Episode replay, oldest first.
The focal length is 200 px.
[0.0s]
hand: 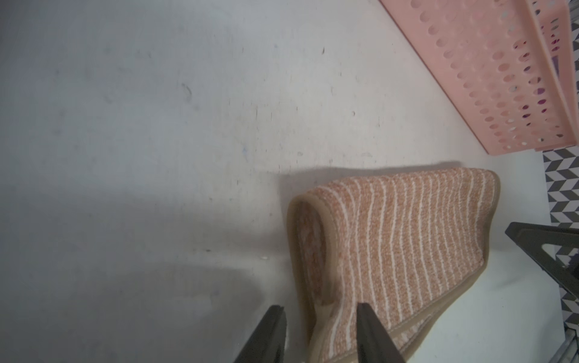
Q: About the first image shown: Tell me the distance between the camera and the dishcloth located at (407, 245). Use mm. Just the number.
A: 166
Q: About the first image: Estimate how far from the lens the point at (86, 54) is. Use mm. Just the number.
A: 85
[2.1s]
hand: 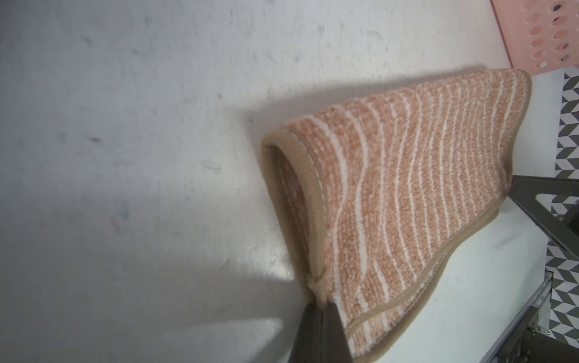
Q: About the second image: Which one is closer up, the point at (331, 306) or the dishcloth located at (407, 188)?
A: point at (331, 306)
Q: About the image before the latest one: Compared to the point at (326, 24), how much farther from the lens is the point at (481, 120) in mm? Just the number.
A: 92
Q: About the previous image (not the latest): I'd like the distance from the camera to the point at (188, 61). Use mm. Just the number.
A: 106
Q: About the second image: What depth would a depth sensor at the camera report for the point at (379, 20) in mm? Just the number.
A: 114
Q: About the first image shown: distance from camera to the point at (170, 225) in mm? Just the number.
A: 93
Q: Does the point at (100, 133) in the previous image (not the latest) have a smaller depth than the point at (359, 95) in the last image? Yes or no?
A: yes
